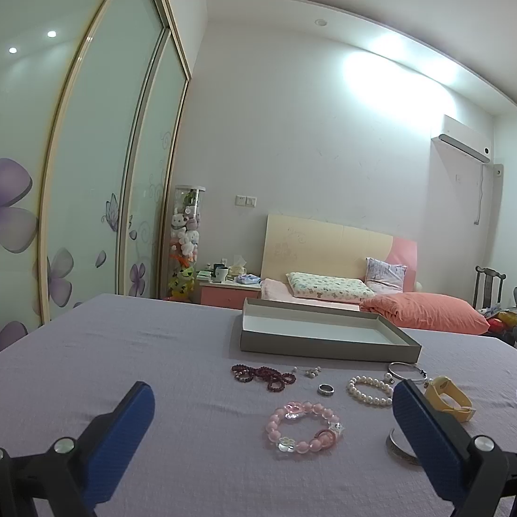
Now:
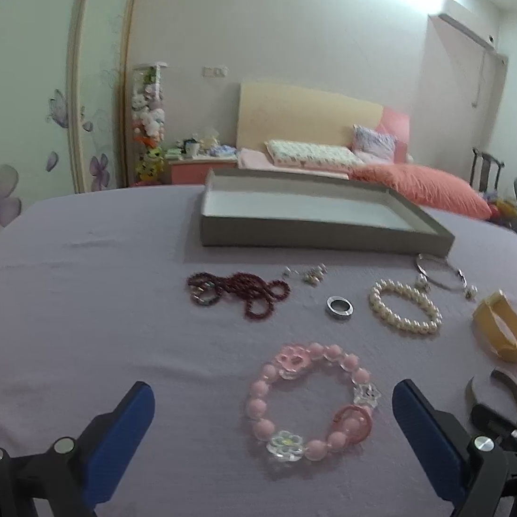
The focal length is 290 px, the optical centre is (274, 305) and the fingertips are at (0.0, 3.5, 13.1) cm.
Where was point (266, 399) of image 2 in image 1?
[277, 423]
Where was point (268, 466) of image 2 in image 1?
[275, 454]
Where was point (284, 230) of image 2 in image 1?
[295, 345]
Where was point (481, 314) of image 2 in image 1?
[428, 392]
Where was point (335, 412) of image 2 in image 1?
[316, 433]
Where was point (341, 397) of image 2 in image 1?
[320, 429]
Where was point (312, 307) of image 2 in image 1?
[309, 389]
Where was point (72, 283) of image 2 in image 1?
[150, 357]
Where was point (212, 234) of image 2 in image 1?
[247, 343]
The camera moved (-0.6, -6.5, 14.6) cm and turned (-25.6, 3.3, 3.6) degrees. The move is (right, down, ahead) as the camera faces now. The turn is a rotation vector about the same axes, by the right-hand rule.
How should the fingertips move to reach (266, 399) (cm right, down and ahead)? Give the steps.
Match in image 1: (277, 423)
Lens distortion: too large to triangulate
Depth ≈ 16.9 cm
Right of the camera ≈ -0.5 cm
Down from the camera ≈ 5.7 cm
Offset = (right, down, depth) − fingertips = (-0.5, 5.7, 16.9) − (0.0, 3.5, 13.1) = (-0.5, 2.2, 3.8) cm
Between the fingers? no
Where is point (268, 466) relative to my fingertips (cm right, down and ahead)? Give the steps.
Match in image 1: (275, 454)
Lens distortion: significant, but it mostly cancels in the depth
With the camera's turn undone = (275, 454) rotated by (25.6, -3.3, -3.6) degrees = (263, 313)
Shift in y = 313 − 466 = -153 px
Pixels from centre = 313 − 305 = 8 px
Depth = (focal length × move down − pixels from centre × move ahead) / shift = (290 × (-6.5) − 8 × 14.6) / (-153) = (-1885 − 116.8) / (-153) = -2001.8 / (-153) = 13.1 cm
Right of the camera ≈ -0.3 cm
Down from the camera ≈ 8.2 cm
Offset = (right, down, depth) − fingertips = (-0.3, 8.2, 13.1) − (0.0, 3.5, 13.1) = (-0.3, 4.7, 0.0) cm
Between the fingers? no
